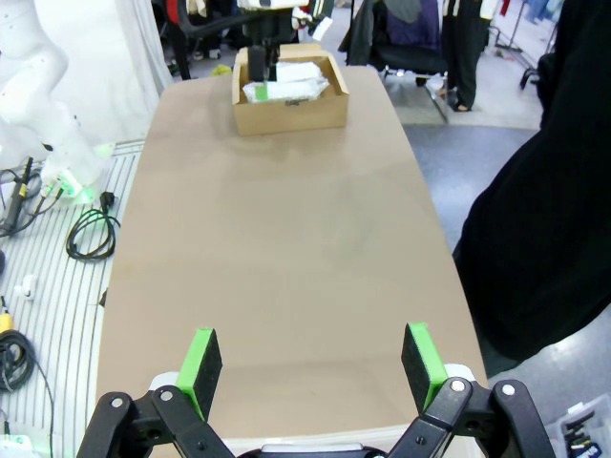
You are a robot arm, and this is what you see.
> Compare the depth of point <446, 189> and point <192, 135>. Which is farther?
Point <446, 189>.
> What's the camera depth reading for point <592, 371>, in millimeters? No need to be exact. Write numbers in words.
One thousand two hundred fifteen millimetres.
> What is the depth value of point <309, 108>, in millimeters? No need to be exact. Write numbers in words.
Six hundred ninety-four millimetres.
> How do point <460, 133> and the box seen at <288, 109> compare, which is closer to the camera?
The box seen at <288, 109>.
> depth of point <386, 236>
(Unit: millimeters) No need to be exact. Write numbers in words.
Five hundred eighty-nine millimetres.
> Depth reading at point <526, 190>, in millimeters? No need to be exact. Write numbers in words.
Four hundred seventy-seven millimetres.
